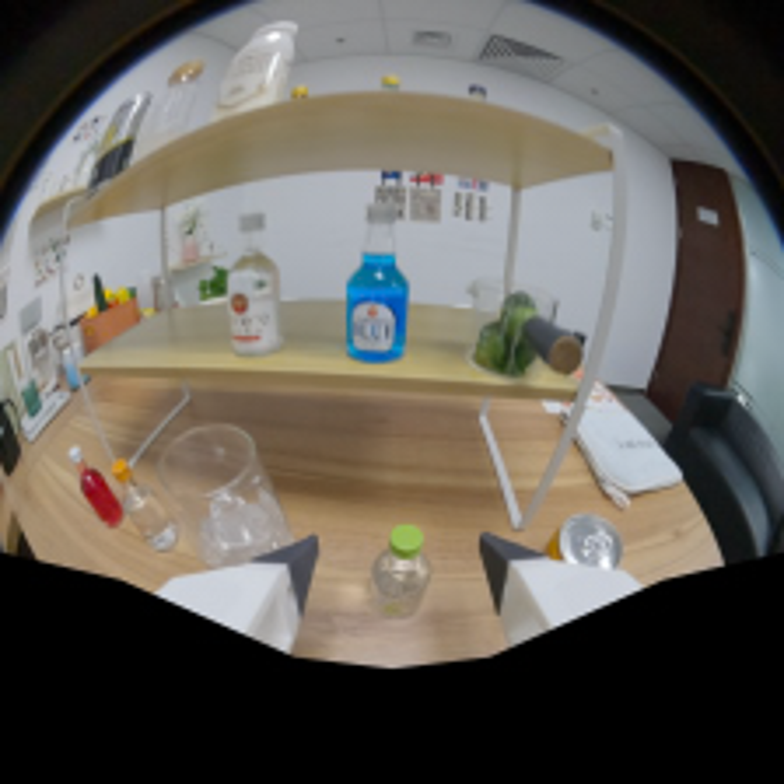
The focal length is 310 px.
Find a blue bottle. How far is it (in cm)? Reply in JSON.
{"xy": [376, 302], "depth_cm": 17.5}
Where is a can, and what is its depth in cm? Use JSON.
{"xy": [586, 540], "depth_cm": 14.6}
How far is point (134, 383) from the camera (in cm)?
46.8
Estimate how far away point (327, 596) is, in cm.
19.9
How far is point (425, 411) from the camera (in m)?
0.445
